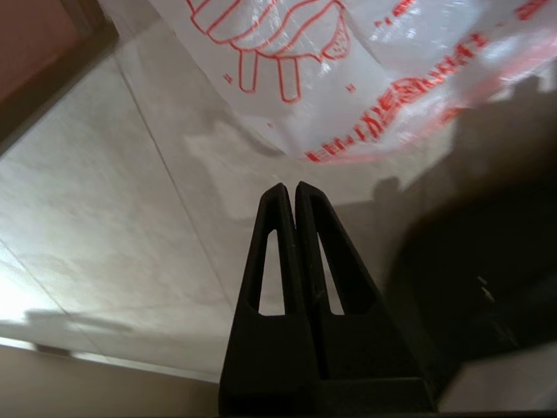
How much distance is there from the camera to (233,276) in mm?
612

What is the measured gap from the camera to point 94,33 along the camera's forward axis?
0.37m

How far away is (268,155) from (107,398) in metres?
0.62

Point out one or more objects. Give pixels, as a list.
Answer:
- new bag (353, 64)

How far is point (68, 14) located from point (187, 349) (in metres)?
0.61

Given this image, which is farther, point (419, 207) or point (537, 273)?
point (419, 207)

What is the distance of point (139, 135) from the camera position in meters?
0.46

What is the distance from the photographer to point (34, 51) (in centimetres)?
29.3

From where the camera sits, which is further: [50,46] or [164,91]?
[164,91]

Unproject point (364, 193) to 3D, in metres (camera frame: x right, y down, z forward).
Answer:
(0.104, -0.018, 0.499)

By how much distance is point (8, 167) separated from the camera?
491 mm

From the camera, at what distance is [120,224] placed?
1.797 ft

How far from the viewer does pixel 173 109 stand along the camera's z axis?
43.4cm

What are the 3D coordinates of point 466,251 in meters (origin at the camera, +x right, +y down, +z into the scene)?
(0.182, 0.042, 0.396)

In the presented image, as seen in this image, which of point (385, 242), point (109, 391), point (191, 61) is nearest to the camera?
point (191, 61)

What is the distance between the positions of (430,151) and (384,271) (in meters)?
0.20

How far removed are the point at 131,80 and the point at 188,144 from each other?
91 mm

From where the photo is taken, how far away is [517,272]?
32.2 cm
